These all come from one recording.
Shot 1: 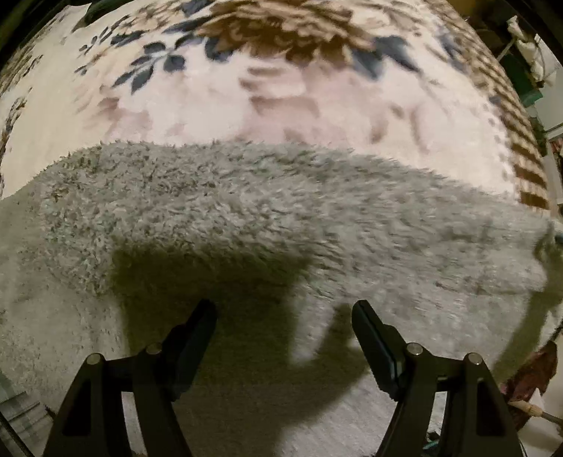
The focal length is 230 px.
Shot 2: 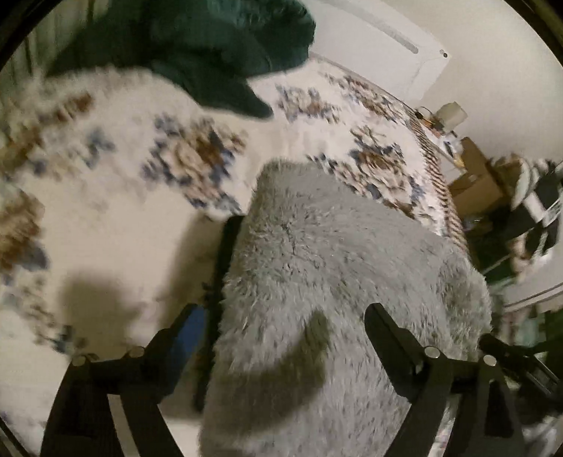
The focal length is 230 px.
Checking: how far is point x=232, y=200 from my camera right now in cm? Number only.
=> 35.7
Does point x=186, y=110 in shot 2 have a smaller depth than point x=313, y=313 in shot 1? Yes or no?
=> no
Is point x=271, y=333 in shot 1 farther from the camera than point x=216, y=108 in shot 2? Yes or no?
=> no
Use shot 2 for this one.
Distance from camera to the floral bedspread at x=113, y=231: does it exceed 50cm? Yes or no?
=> no
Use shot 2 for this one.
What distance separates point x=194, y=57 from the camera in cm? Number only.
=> 43.3
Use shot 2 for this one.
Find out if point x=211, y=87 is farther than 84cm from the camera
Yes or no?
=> no
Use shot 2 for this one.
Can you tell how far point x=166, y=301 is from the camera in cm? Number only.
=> 25.9
